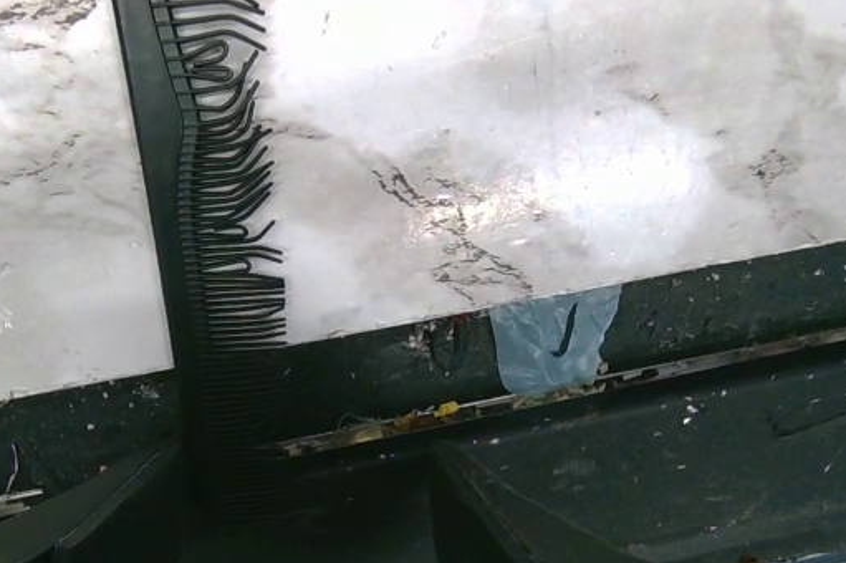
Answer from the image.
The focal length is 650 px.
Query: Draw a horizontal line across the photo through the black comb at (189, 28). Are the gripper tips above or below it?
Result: below
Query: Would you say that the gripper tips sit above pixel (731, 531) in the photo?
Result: yes
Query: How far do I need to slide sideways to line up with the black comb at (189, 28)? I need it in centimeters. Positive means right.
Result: -1.8
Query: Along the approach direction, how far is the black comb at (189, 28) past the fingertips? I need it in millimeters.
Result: 34
